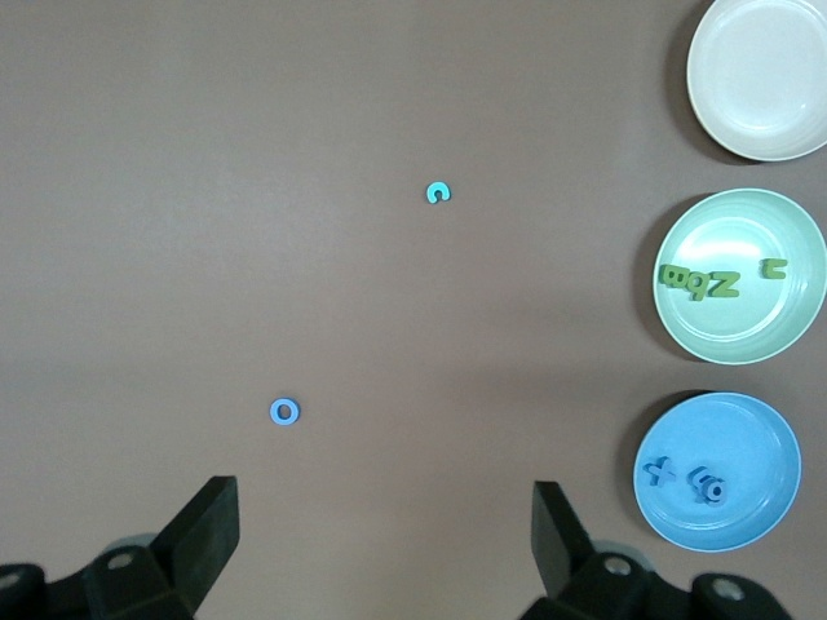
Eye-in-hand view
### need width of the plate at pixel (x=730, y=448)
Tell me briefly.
The plate at pixel (x=730, y=448) has a width of 199 millimeters.

